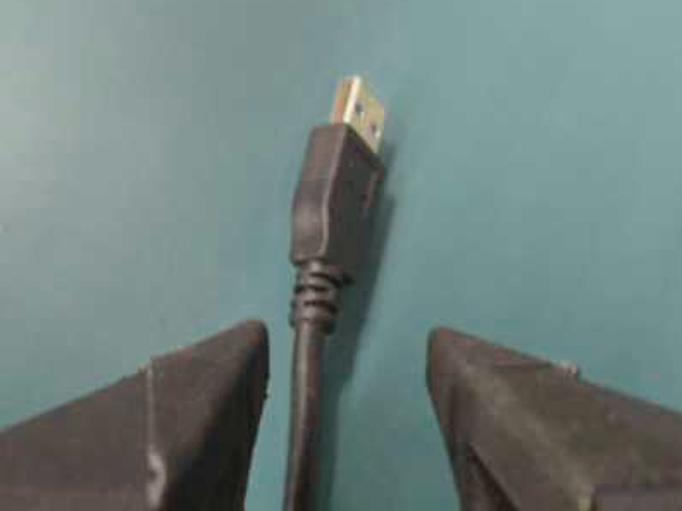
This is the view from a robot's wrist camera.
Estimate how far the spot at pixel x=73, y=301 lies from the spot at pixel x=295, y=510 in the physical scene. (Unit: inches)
I'd say 2.1 inches.
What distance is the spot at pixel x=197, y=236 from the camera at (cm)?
About 20.5 centimeters.
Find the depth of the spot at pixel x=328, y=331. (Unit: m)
It's 0.191 meters away.
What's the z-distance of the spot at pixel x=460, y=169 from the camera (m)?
Looks like 0.222 meters.
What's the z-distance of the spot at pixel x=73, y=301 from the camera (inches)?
About 7.7 inches from the camera.
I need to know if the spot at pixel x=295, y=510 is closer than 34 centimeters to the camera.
Yep
